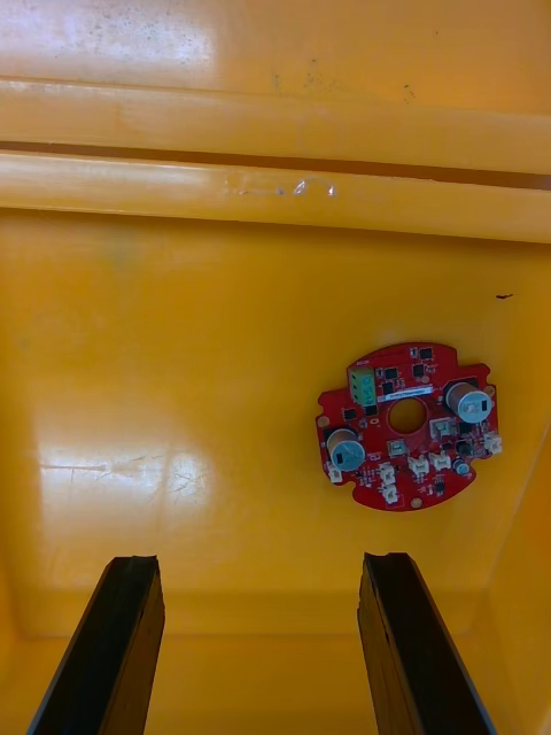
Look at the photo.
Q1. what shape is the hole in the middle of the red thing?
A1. round

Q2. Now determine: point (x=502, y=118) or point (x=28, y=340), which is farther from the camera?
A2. Point (x=28, y=340) is more distant.

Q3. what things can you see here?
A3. a red circuit board in a yellow-orange plastic bin, with two dark gripper fingers at the bottom.

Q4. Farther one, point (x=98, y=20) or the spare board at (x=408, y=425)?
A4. It would be the spare board at (x=408, y=425).

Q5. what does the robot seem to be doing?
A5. it looks like the gripper is reaching into a bin to pick up a circuit board.

